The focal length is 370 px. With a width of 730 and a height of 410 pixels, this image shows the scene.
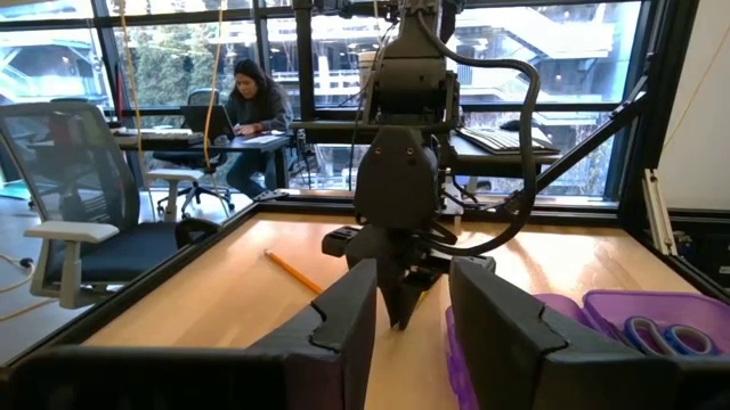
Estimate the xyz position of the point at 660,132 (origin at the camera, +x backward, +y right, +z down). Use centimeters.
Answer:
(-60.5, 48.4, -12.5)

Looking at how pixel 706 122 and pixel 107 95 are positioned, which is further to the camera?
pixel 107 95

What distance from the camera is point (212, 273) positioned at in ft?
1.764

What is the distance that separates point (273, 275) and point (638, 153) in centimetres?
63.5

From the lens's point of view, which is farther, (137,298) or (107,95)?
(107,95)

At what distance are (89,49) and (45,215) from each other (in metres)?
3.016

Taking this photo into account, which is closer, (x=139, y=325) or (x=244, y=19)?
(x=139, y=325)

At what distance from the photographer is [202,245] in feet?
1.995

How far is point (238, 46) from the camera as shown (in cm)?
329.6

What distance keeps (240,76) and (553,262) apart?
7.875 feet

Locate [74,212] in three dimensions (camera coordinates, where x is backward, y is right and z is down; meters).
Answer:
(-1.376, -1.106, 0.017)

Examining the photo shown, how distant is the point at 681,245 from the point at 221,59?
3571mm

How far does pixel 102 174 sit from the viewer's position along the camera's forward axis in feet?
5.104

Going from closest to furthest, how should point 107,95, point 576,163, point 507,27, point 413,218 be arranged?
point 413,218, point 576,163, point 507,27, point 107,95

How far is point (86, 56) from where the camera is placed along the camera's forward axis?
3423mm

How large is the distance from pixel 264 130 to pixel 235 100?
36.4 centimetres

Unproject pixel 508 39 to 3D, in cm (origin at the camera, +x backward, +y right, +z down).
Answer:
(-299.6, 114.0, -137.9)

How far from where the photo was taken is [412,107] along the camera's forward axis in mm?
338

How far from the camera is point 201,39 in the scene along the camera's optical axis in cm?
328.7

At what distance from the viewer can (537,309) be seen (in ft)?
0.235

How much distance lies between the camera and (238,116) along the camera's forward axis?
247.1 centimetres

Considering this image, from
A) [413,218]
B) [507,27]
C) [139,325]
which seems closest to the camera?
[413,218]

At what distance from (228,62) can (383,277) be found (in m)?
3.547
